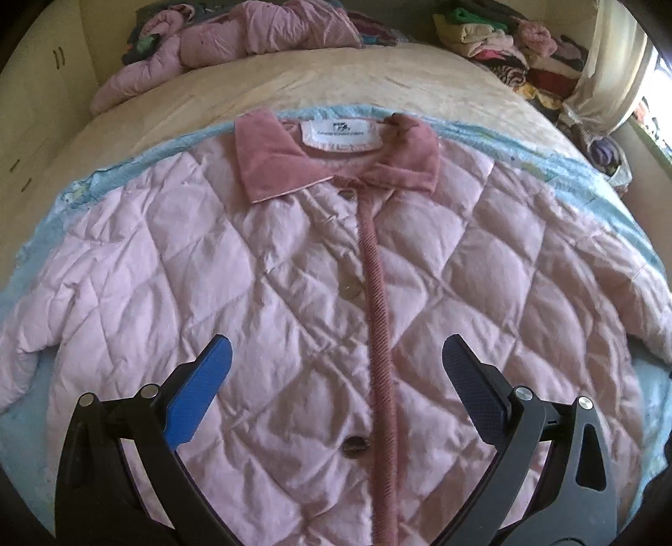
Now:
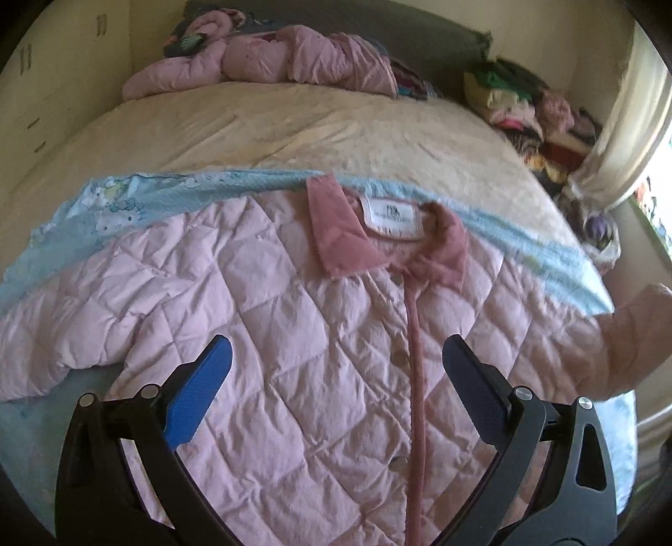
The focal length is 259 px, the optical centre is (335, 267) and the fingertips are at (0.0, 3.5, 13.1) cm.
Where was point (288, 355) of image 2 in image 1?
[202, 300]
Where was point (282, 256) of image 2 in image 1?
[208, 195]
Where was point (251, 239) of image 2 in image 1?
[176, 187]
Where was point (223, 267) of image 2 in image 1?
[150, 222]
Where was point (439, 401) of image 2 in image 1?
[417, 346]
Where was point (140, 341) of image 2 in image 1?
[71, 310]
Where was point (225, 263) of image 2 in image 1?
[151, 217]
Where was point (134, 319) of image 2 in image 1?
[70, 292]
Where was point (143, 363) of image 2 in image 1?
[72, 331]
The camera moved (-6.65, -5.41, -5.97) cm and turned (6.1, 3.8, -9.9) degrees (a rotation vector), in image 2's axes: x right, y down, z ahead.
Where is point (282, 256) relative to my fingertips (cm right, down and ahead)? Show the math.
Match in image 1: (208, 195)
Lens distortion: too large to triangulate
Depth by eye ≈ 27.3 cm
Right of the camera = (x − centre x) × depth ÷ focal length = (282 − 335) × 27.3 ÷ 259 = -5.6 cm
Down from the camera = (y − centre y) × depth ÷ focal length = (256 − 267) × 27.3 ÷ 259 = -1.2 cm
Offset = (right, down, depth) − fingertips = (-5.6, -1.2, 27.3) − (0.0, 3.5, 13.1) = (-5.6, -4.7, 14.2) cm
Between the fingers? no
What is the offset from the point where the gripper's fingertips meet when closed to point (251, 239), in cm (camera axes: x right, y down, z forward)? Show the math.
Match in image 1: (176, 187)
Lens distortion: too large to triangulate
Depth by eye ≈ 27.5 cm
Right of the camera ≈ -9.3 cm
Down from the camera ≈ -3.1 cm
Offset = (right, down, depth) − fingertips = (-9.3, -3.1, 27.5) − (0.0, 3.5, 13.1) = (-9.3, -6.6, 14.4) cm
Between the fingers? no
